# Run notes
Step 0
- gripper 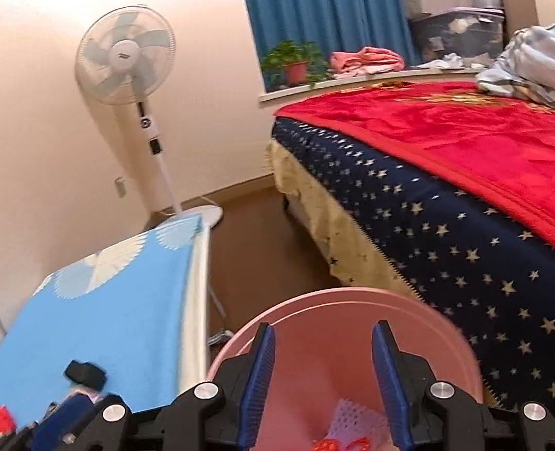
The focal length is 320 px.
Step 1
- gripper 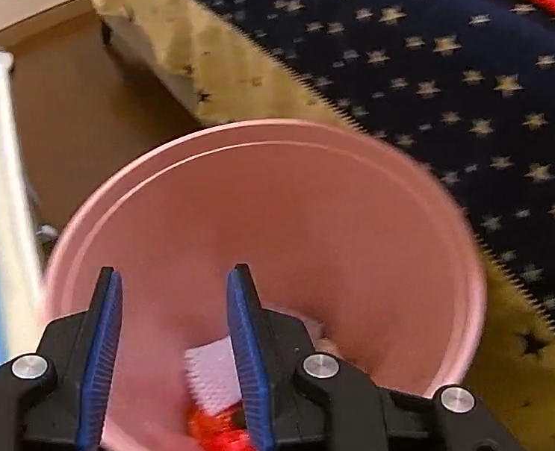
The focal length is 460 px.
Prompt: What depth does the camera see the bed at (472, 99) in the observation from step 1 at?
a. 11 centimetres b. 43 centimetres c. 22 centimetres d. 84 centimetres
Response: c.

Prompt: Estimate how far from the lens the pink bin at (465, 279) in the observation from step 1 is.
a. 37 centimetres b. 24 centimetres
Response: b.

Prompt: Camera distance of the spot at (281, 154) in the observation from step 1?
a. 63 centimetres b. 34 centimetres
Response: b.

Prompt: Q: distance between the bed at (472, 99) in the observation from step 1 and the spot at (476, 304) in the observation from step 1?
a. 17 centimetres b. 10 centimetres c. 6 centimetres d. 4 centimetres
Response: b.

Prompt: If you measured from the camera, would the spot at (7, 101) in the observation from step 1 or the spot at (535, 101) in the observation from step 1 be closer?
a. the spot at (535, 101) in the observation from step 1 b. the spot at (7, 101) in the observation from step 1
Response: a.

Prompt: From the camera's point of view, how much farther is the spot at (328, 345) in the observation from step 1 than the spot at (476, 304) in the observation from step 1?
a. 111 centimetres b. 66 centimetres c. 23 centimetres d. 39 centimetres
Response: c.

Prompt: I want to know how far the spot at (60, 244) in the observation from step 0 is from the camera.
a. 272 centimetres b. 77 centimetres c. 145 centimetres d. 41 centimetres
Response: b.

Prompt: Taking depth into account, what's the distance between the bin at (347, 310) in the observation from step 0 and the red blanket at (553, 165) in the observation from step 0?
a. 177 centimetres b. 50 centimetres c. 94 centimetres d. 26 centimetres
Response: d.

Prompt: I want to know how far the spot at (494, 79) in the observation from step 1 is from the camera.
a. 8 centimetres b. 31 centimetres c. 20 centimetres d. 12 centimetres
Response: c.

